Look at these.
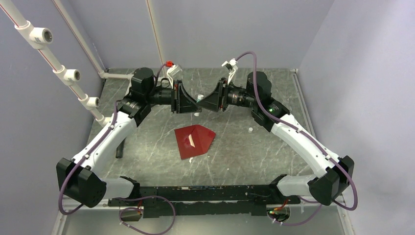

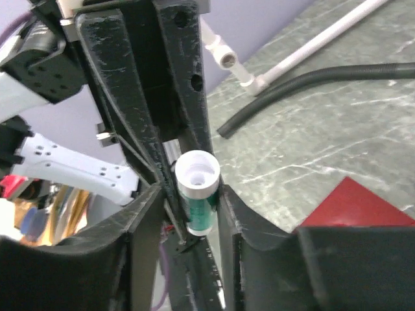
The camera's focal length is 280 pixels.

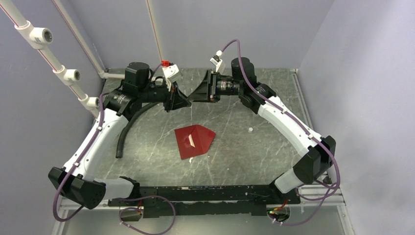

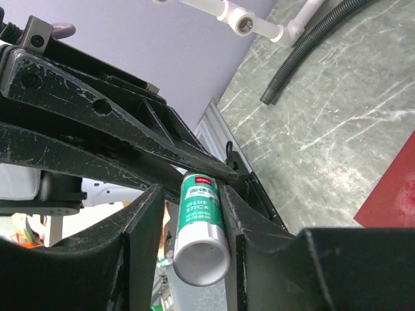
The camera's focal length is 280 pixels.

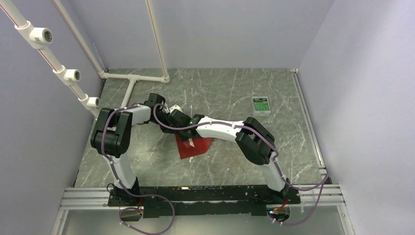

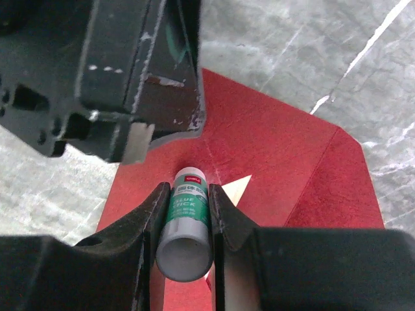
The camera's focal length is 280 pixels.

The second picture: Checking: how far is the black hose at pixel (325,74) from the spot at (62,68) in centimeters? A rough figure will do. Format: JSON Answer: {"estimate_cm": 47}
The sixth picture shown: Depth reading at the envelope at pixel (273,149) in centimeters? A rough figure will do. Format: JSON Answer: {"estimate_cm": 17}
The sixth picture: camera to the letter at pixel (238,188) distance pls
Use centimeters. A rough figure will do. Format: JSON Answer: {"estimate_cm": 17}
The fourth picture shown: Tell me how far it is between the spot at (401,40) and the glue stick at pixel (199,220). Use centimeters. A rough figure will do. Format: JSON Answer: {"estimate_cm": 44}
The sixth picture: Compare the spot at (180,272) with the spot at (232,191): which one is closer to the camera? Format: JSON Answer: {"estimate": "spot at (180,272)"}
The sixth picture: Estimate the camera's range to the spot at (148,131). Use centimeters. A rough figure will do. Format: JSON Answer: {"estimate_cm": 6}
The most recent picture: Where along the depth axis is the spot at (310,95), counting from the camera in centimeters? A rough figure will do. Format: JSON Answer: {"estimate_cm": 16}
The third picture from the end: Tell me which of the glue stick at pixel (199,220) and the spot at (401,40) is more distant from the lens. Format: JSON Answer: {"estimate": "spot at (401,40)"}
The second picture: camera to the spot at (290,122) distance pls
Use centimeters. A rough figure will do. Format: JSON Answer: {"estimate_cm": 57}
